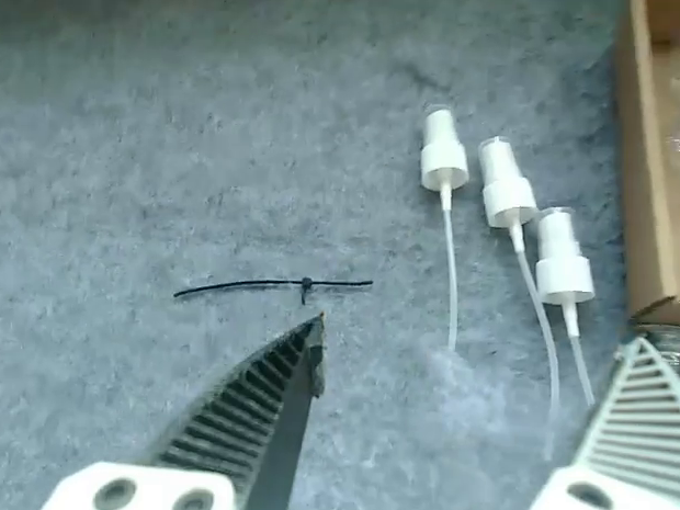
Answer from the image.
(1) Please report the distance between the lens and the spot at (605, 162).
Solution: Roughly 0.240 meters.
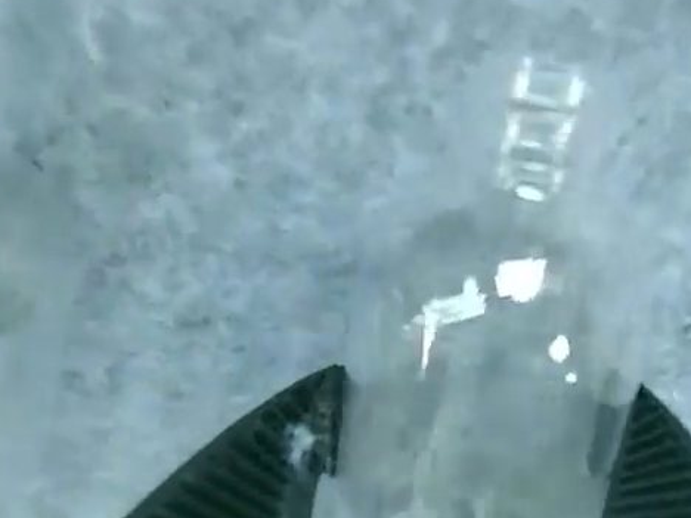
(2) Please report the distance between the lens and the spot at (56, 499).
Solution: Roughly 0.142 meters.
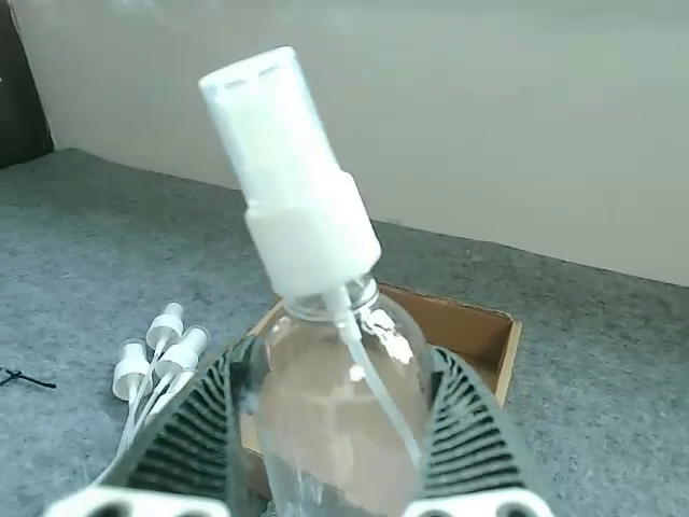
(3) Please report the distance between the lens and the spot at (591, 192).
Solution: Roughly 0.412 meters.
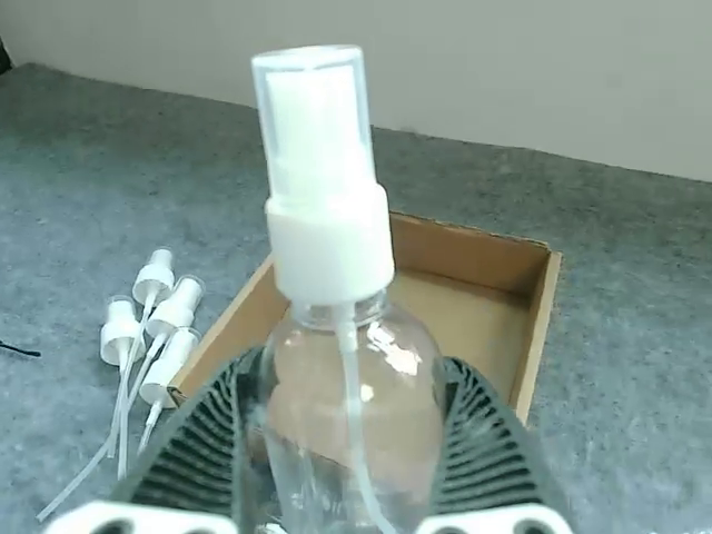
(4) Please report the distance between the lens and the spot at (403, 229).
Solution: Roughly 0.307 meters.
